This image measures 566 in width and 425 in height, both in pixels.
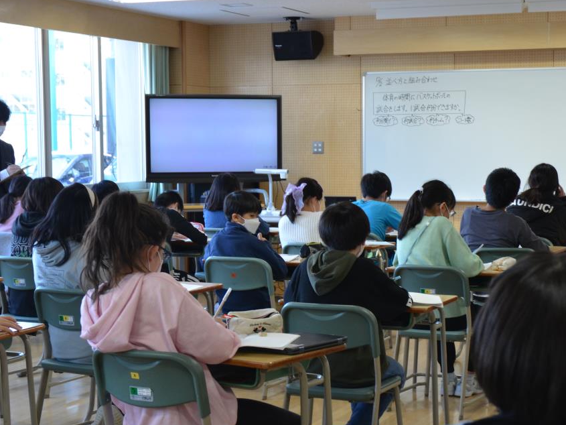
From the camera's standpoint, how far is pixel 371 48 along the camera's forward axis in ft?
32.1

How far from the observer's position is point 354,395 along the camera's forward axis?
11.6 feet

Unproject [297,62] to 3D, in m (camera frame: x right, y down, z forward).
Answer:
(0.16, -1.65, 10.44)

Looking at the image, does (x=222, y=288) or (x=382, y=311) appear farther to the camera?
(x=222, y=288)

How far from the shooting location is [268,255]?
17.3ft

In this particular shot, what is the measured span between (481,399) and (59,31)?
18.5 ft

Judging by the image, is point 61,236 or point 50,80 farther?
point 50,80

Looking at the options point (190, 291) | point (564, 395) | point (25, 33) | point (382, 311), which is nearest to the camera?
point (564, 395)

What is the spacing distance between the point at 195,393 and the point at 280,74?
26.7ft

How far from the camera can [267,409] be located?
302 centimetres

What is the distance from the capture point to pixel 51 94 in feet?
29.6

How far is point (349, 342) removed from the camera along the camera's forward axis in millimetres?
3465

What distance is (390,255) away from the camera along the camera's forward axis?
324 inches

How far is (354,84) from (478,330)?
9.01 metres

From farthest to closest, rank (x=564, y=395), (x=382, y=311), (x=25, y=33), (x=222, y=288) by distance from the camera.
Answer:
(x=25, y=33) → (x=222, y=288) → (x=382, y=311) → (x=564, y=395)

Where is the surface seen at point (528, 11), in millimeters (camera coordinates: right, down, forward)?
(2312, -1892, 8802)

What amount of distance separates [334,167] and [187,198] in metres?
1.66

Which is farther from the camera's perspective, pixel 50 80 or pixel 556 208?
pixel 50 80

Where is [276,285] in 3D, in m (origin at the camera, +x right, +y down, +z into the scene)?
(-0.04, 0.49, 6.37)

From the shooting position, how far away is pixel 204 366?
283cm

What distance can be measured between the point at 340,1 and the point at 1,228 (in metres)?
4.00

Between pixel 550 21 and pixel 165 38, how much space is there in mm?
4012

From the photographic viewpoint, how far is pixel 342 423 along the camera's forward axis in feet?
15.2
